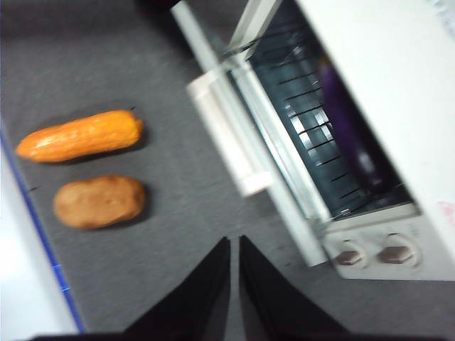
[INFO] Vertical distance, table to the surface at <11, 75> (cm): 0.0
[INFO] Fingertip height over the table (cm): 29.7
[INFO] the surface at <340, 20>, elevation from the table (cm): 20.5
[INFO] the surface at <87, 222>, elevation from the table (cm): 4.4
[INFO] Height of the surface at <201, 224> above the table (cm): 0.0
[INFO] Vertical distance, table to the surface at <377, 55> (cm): 20.6
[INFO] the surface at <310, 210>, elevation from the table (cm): 3.1
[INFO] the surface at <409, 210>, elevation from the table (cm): 18.8
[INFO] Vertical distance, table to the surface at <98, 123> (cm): 4.2
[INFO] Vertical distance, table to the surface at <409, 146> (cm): 20.7
